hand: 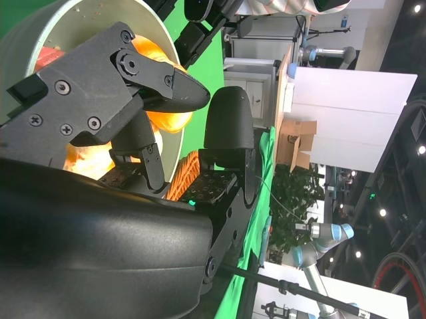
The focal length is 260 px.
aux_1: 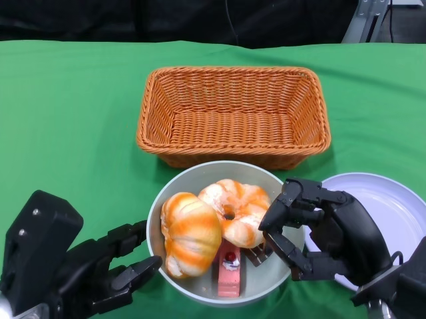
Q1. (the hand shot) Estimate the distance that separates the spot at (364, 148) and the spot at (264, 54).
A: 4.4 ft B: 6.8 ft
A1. A

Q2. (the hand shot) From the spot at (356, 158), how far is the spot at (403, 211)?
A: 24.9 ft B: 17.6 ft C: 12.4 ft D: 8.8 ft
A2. D

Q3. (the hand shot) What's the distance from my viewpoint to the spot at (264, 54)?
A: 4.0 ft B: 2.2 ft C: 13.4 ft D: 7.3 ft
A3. D

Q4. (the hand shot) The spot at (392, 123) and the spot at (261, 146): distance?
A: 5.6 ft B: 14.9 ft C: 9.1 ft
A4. A

